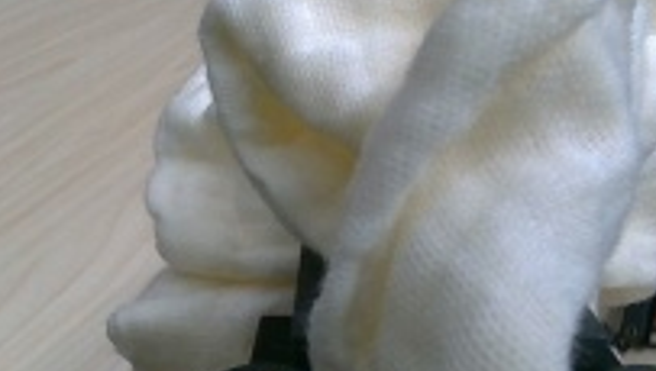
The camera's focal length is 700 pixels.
the surface at (x=124, y=188) distance to camera	0.391m.
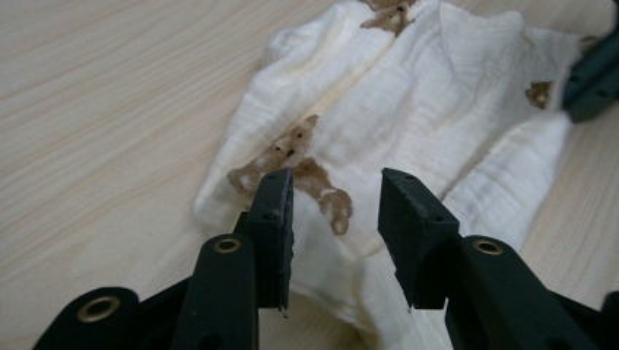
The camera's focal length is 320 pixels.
the surface at (x=343, y=161) distance to camera	0.171m.
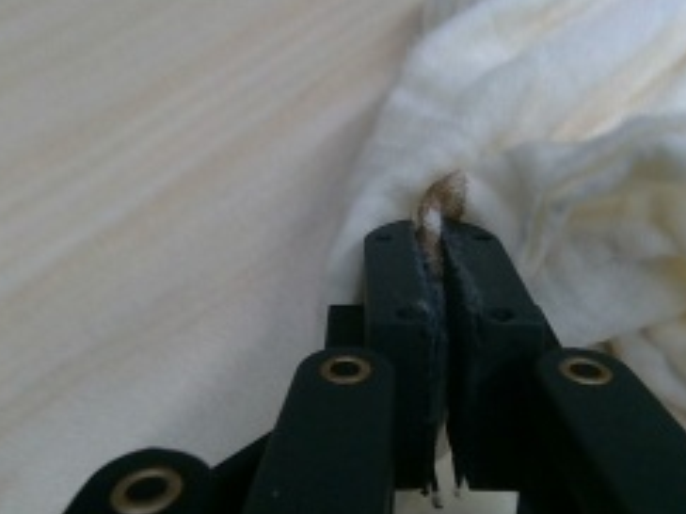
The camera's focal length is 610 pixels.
the surface at (x=616, y=190) distance to camera	0.101m.
